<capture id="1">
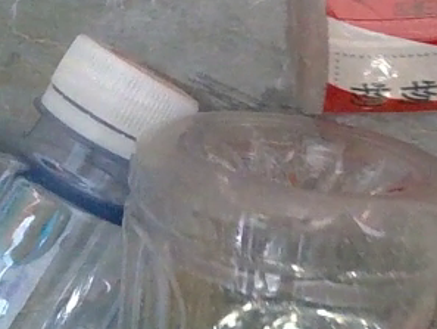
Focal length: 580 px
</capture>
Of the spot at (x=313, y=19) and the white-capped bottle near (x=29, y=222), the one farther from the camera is the white-capped bottle near (x=29, y=222).
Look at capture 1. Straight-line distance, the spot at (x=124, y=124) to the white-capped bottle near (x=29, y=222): 27 millimetres.
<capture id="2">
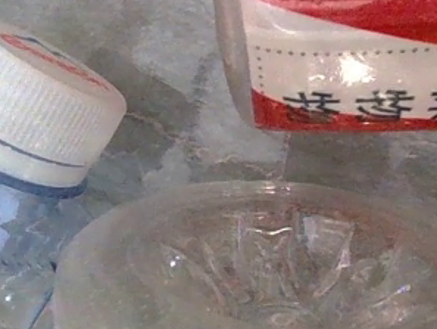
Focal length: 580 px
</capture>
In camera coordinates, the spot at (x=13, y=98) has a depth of 94 millimetres.
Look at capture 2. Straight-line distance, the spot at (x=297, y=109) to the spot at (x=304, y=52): 9 millimetres.
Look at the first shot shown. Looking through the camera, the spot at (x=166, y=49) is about 163 millimetres away.
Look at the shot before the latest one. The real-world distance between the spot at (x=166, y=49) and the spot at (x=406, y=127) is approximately 70 millimetres.
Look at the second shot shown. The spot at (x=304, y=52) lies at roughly 65 millimetres from the camera.
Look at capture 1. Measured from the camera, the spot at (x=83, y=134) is 122 millimetres away.
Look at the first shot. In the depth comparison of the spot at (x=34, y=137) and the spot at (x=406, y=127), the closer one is the spot at (x=34, y=137).
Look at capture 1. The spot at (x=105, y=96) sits 121 millimetres from the camera.
